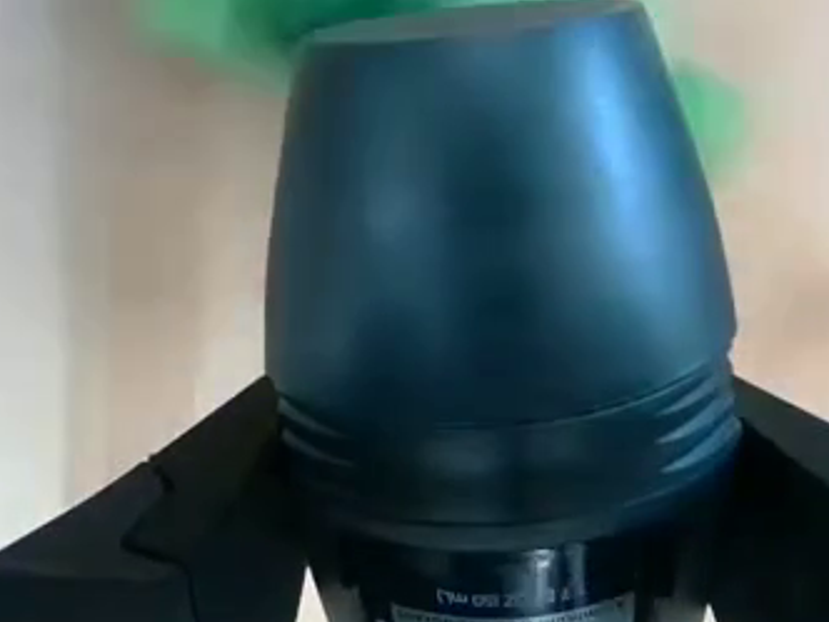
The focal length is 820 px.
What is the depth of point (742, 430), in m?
0.082
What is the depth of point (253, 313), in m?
0.158
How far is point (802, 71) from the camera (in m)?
0.156
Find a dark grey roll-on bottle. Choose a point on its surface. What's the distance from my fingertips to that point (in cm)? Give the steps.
Where the fingertips would meet: pixel (509, 402), depth ≈ 10.9 cm
Dark grey roll-on bottle: pixel (503, 303), depth ≈ 7.1 cm
Forward = object depth − fingertip depth = 7.1 − 10.9 = -3.8 cm
Right of the fingertips ≈ -0.4 cm
Down from the fingertips ≈ -1.5 cm
Total distance = √(forward² + right² + down²) = √((-3.8)² + (-0.4)² + (-1.5)²) = 4.1 cm
